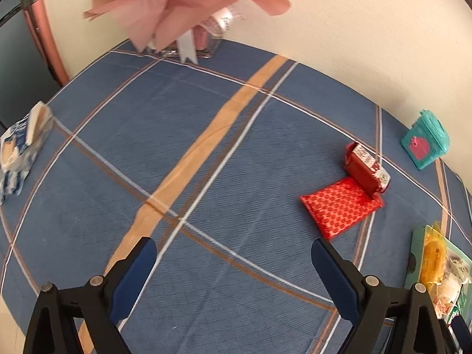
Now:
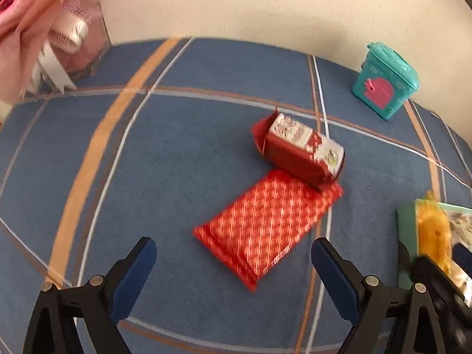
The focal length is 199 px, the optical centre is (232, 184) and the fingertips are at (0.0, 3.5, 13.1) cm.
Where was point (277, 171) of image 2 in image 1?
[350, 178]
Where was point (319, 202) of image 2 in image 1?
[370, 205]
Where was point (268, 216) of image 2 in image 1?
[342, 202]
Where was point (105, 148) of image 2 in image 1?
[234, 122]
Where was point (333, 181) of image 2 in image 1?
[380, 195]
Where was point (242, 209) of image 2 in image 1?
[329, 193]
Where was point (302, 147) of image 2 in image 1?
[369, 167]
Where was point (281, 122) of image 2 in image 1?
[359, 148]
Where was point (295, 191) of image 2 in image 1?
[358, 193]
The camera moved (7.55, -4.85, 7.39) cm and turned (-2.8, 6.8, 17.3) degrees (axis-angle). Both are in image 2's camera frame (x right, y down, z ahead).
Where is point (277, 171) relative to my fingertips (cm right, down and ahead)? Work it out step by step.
Match in image 1: (350, 178)
Lens distortion: too large to triangulate
Depth by eye ≈ 16.2 cm
Right of the camera = (x − centre x) × depth ÷ focal length = (277 − 232) × 16.2 ÷ 199 = 3.7 cm
Down from the camera = (y − centre y) × depth ÷ focal length = (171 − 184) × 16.2 ÷ 199 = -1.1 cm
From the fingertips = (right, down, depth) − fingertips = (3.7, -1.1, 16.2) − (0.0, 3.5, 13.1) = (3.7, -4.6, 3.1) cm
Between the fingers? no
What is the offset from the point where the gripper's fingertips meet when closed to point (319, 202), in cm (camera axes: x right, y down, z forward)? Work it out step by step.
Match in image 1: (370, 205)
Lens distortion: too large to triangulate
Depth by eye ≈ 15.2 cm
Right of the camera ≈ 7.1 cm
Down from the camera ≈ 1.5 cm
From the fingertips = (right, down, depth) − fingertips = (7.1, 1.5, 15.2) − (0.0, 3.5, 13.1) = (7.1, -2.0, 2.1) cm
Between the fingers? no
